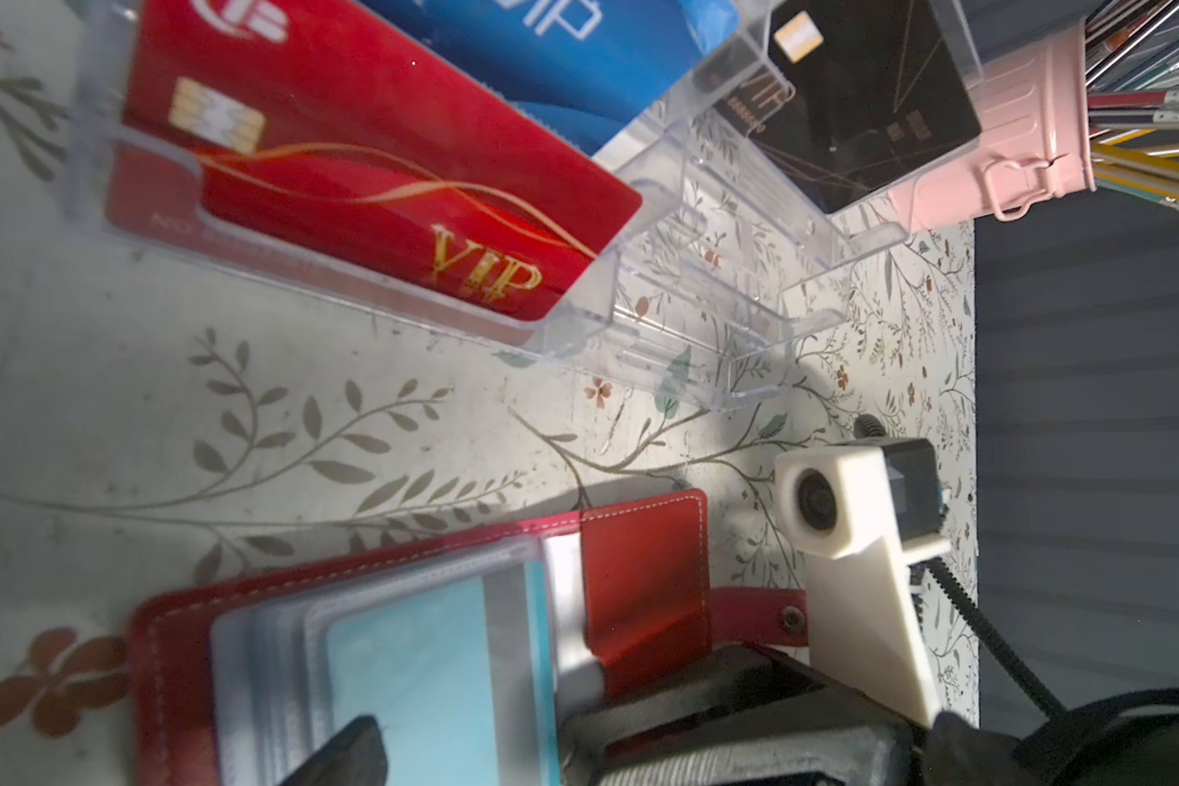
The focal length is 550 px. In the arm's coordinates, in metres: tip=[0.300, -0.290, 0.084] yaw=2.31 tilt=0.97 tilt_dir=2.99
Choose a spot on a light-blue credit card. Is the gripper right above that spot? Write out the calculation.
Light-blue credit card: pixel (446, 706)
Where the gripper would land: (457, 669)
Offset right in the picture ≈ -0.002 m
Offset up in the picture ≈ -0.007 m
Picture right, in the arm's axes = (cos(yaw), sin(yaw)) = (cos(2.31), sin(2.31)) = (-0.674, 0.739)
Picture up, in the arm's axes = (-sin(yaw), cos(yaw)) = (-0.739, -0.674)
Move = offset right × picture right + offset up × picture up = -0.002 × (-0.674, 0.739) + (-0.007) × (-0.739, -0.674) = (0.007, 0.003) m
Goal = tip + move = (0.300, -0.290) + (0.007, 0.003) = (0.307, -0.287) m
Distance to move = √(0.007² + 0.003²) = 0.008 m
Lined up (within 0.02 m)? 0.008 < 0.02, so yes
